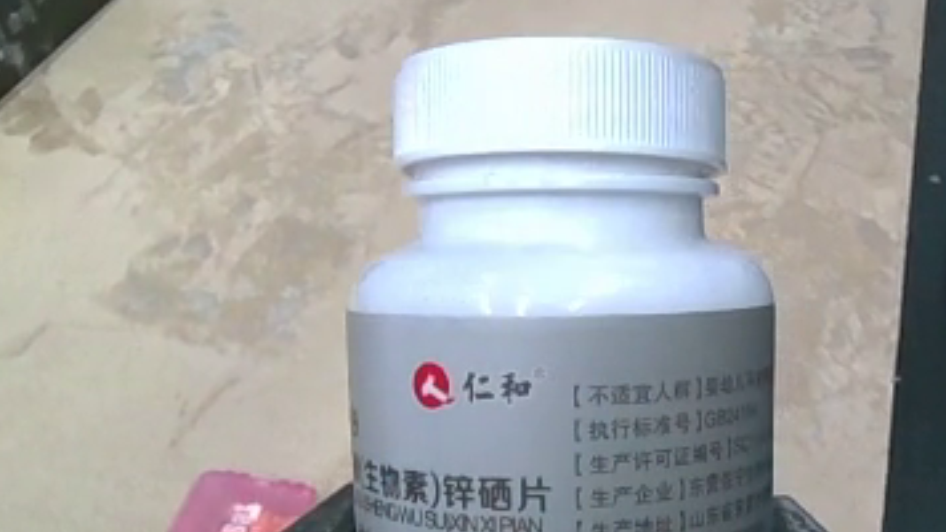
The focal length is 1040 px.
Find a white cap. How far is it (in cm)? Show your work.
Pixel: (516, 94)
Endpoints: (394, 100), (723, 106)
Size in pixels = √((723 - 394)² + (106 - 100)²) = 329 px
Real size ≈ 3.7 cm
Depth = focal length · real size / size in pixels = 1040 · 3.7 / 329 = 11.7 cm
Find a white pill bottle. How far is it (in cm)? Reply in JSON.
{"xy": [564, 357], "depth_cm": 10.3}
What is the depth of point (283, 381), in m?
0.367
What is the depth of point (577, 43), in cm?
10.8
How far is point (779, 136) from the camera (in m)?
0.461
